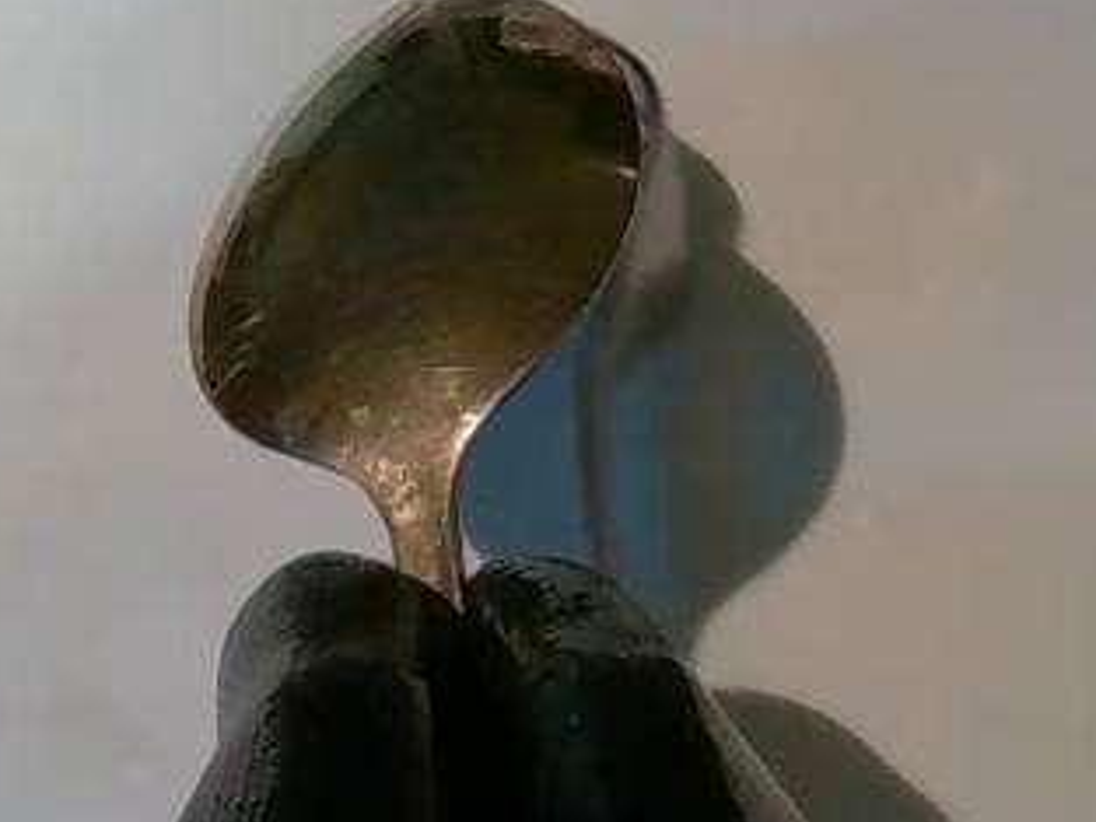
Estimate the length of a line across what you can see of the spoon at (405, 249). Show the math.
Actual size ≈ 3.4 cm
Edges: (252, 164), (564, 337)
Size in pixels = √((564 − 252)² + (337 − 164)²) = 357 px
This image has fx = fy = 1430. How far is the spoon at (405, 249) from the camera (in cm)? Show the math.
Depth = focal length × actual size / size in pixels = 1430 × 3.4 / 357 = 13.6 cm
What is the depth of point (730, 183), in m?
0.188
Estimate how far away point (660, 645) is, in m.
0.091
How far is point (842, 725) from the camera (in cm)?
13.0
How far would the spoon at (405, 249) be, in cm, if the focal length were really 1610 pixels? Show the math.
Depth = focal length × actual size / size in pixels = 1610 × 3.4 / 357 = 15.3 cm
